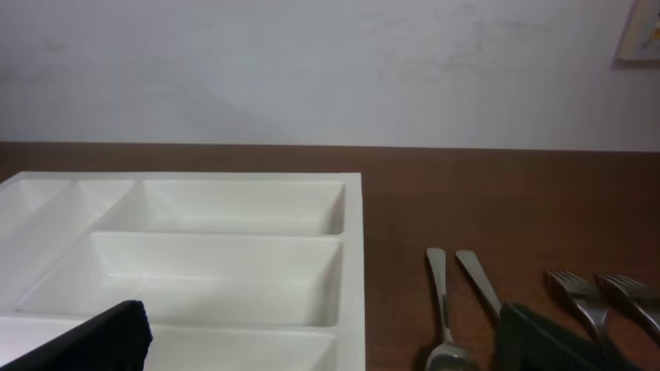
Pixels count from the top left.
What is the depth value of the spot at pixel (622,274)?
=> 350mm
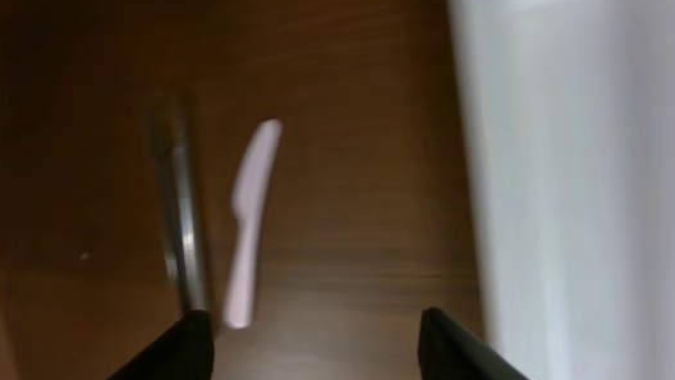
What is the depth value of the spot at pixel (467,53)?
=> 235mm
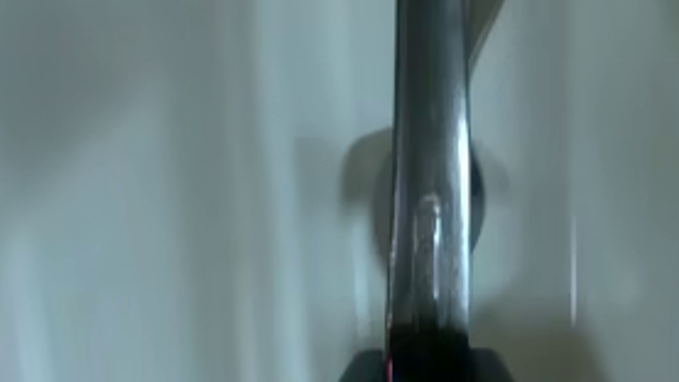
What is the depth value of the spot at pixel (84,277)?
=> 202mm
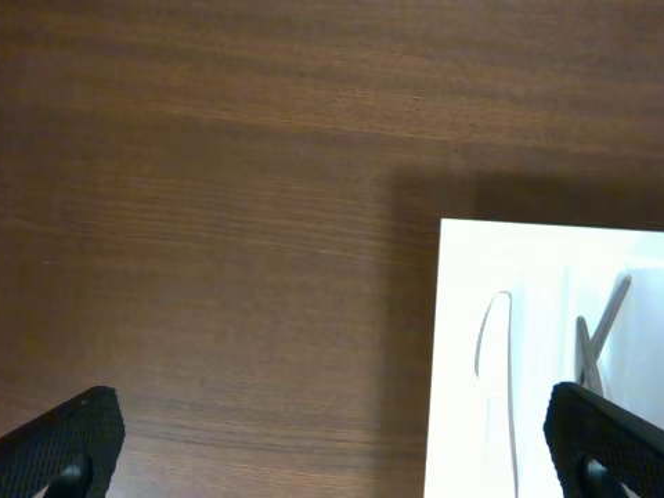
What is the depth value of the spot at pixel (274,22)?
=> 372mm
